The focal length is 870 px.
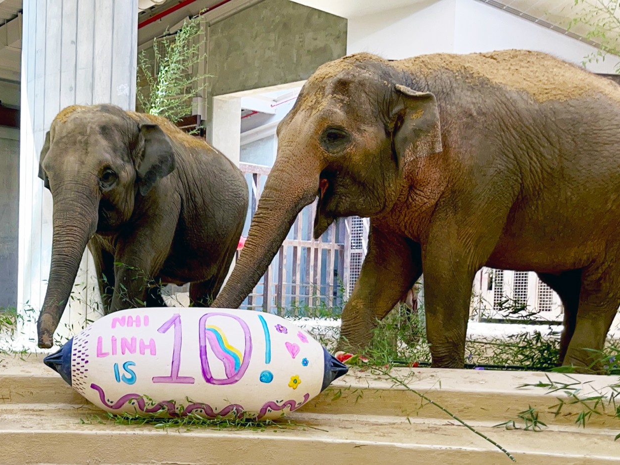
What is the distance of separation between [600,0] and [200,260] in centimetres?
386

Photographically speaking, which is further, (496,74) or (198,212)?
(198,212)

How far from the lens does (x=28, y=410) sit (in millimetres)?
3378

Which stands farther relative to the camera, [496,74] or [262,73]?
[262,73]

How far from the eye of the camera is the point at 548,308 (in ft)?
34.5

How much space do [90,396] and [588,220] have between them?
2.60 meters

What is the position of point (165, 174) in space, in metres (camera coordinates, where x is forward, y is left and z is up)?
(4.96, 0.82, 0.33)

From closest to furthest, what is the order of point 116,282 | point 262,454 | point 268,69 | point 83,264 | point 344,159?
point 262,454
point 344,159
point 116,282
point 83,264
point 268,69

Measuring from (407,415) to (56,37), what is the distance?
3.65 metres

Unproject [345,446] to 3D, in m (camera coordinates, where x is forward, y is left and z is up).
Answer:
(2.90, -0.12, -0.71)

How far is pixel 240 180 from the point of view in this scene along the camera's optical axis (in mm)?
6345

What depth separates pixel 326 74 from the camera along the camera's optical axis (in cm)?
408

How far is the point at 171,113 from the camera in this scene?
6974 mm

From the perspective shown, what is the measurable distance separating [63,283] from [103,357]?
110 cm

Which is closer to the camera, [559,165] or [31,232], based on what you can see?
[559,165]

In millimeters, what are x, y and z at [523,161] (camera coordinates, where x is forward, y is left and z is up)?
(4217, -1028, 343)

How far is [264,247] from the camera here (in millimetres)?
3785

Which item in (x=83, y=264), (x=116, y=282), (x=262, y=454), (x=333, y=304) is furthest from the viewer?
(x=333, y=304)

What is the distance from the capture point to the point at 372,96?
4047mm

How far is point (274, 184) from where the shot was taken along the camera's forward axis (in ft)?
12.7

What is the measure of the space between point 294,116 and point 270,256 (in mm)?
717

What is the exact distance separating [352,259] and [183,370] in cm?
979

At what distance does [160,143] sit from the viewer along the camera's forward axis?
493 centimetres
